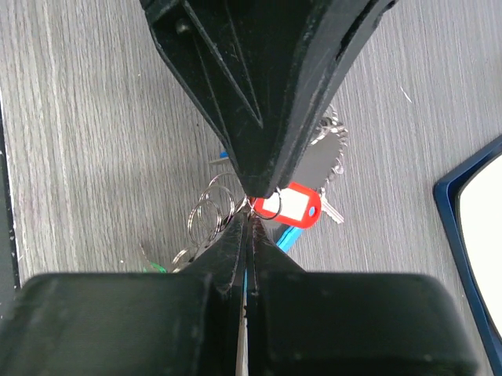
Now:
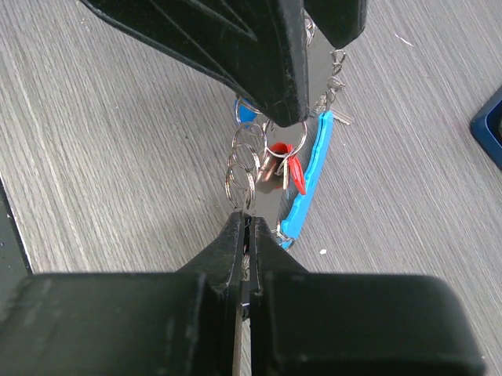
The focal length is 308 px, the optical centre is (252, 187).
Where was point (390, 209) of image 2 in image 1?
[352, 240]
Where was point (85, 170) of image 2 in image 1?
[91, 128]
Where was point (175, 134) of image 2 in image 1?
[188, 119]
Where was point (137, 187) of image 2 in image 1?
[139, 160]
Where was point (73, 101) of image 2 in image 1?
[97, 54]
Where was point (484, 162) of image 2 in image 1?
[435, 220]
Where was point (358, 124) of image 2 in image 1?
[349, 158]
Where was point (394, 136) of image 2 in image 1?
[374, 178]
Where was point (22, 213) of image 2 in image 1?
[16, 153]
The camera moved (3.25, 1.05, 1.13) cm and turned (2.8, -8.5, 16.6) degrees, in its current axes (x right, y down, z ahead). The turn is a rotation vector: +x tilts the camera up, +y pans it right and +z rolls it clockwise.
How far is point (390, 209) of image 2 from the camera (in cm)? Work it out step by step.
Match in image 1: (352, 240)
Lens distortion: small
Without the rotation = (352, 240) rotated by (-2.8, 8.5, -16.6) degrees = (420, 219)
Disparity in x = 420 − 390 = 30 px
Pixels from centre = 420 − 252 = 168 px
Depth = (focal length × move right − pixels from centre × move ahead) / disparity = (308 × 3.25 − 168 × 1.13) / 30 = (1001 − 189.84) / 30 = 811.16 / 30 = 27.0 cm
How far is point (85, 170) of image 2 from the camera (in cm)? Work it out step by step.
Match in image 1: (91, 128)
Lens distortion: small
Without the rotation = (91, 128) rotated by (-2.8, 8.5, -16.6) degrees = (138, 185)
Disparity in x = 138 − 85 = 53 px
Pixels from centre = 138 − 252 = -114 px
Depth = (focal length × move right − pixels from centre × move ahead) / disparity = (308 × 3.25 − (-114) × 1.13) / 53 = (1001 − (-128.82)) / 53 = 1129.82 / 53 = 21.3 cm
